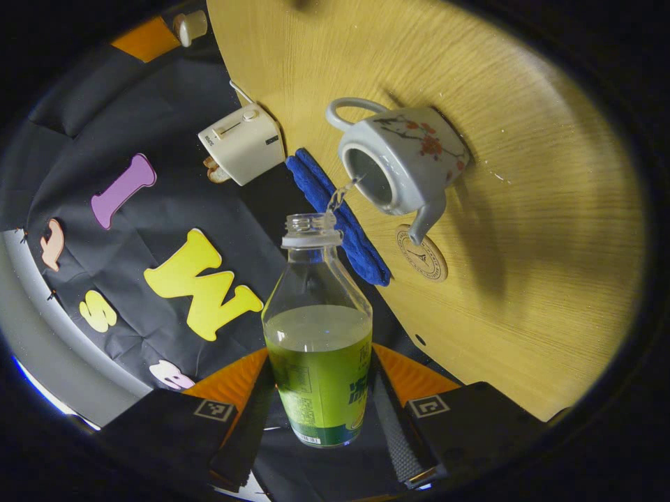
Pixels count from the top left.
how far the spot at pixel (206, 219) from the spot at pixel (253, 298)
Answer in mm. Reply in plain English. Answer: The real-world distance between the spot at pixel (206, 219) and the spot at pixel (253, 298) is approximately 295 millimetres.
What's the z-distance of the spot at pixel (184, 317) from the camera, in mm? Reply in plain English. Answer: Along the camera's viewing axis, the spot at pixel (184, 317) is 578 millimetres out.
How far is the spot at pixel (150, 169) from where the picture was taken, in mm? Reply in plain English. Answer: The camera depth at the spot at pixel (150, 169) is 463 millimetres.
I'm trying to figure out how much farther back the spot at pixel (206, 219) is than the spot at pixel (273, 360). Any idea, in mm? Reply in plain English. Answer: Relative to the spot at pixel (273, 360), the spot at pixel (206, 219) is further back by 441 millimetres.
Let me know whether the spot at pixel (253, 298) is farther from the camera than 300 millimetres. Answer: yep
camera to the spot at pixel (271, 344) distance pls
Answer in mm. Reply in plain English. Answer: From where the picture was taken, the spot at pixel (271, 344) is about 97 millimetres away.
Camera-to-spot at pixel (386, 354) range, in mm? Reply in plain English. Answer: The estimated depth of the spot at pixel (386, 354) from the camera is 112 millimetres.
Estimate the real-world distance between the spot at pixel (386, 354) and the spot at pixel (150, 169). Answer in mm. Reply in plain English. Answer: The spot at pixel (150, 169) lies at a distance from the spot at pixel (386, 354) of about 772 millimetres.
